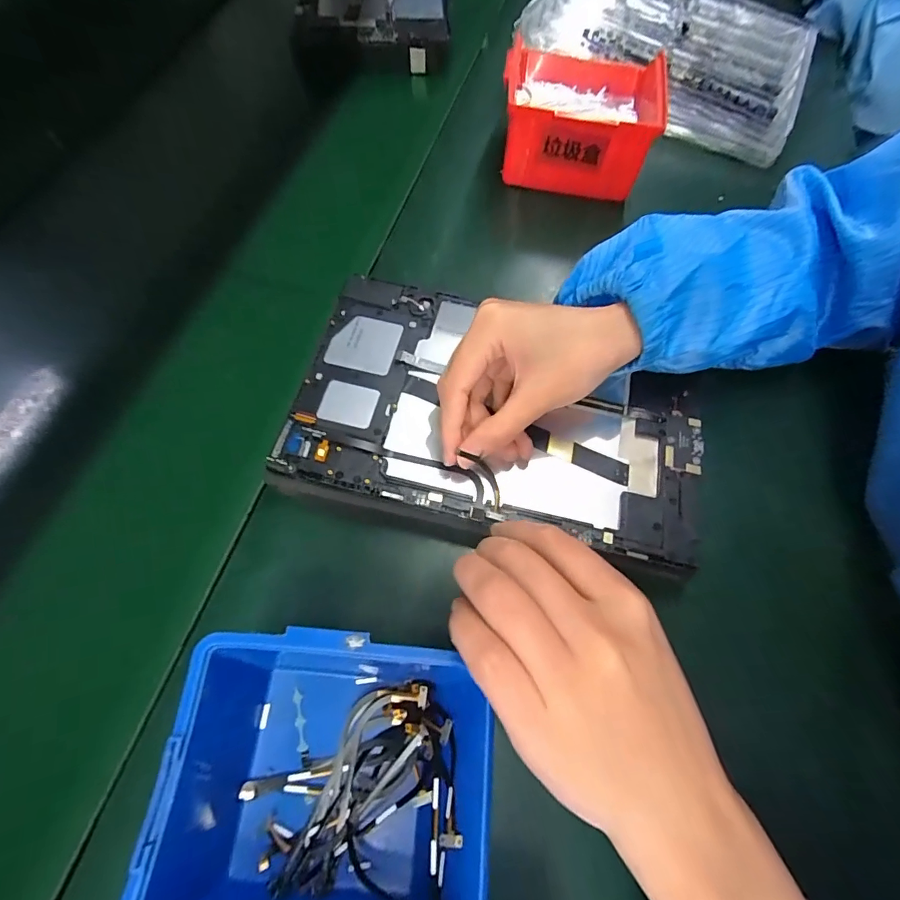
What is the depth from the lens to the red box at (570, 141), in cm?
38.7
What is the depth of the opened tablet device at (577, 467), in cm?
27.4
